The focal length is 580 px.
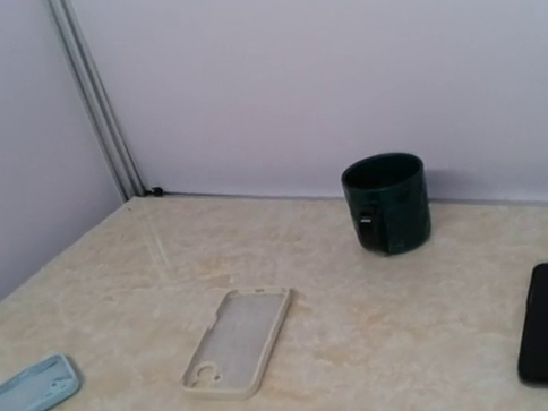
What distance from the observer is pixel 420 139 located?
2.289 feet

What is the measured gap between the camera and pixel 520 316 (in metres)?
0.47

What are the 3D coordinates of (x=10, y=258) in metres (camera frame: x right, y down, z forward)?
(-0.406, 0.080, 0.846)

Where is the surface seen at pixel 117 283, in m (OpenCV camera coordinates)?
(-0.203, 0.100, 0.730)

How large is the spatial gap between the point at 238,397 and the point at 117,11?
2.061 feet

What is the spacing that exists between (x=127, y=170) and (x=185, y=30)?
12.43 inches

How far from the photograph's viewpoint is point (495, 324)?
1.556ft

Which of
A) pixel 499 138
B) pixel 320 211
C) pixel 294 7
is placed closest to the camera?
pixel 499 138

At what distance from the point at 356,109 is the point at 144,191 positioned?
0.47m

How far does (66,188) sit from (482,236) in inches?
26.23

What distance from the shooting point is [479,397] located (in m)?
0.41

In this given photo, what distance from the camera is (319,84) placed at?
0.73m

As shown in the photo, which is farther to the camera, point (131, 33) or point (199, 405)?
point (131, 33)

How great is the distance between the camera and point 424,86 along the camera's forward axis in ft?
2.17

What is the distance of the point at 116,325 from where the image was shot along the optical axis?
0.64 meters

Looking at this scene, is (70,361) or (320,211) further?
(320,211)

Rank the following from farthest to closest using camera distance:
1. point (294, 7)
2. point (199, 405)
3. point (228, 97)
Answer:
point (228, 97)
point (294, 7)
point (199, 405)

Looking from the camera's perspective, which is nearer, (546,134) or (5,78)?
(546,134)

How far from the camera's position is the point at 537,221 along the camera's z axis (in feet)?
1.95

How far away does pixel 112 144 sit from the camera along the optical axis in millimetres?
992

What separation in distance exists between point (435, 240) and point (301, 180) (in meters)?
0.26

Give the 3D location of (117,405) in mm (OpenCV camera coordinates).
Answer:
(-148, 188, 517)

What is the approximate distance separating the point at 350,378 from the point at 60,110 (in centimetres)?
68.5
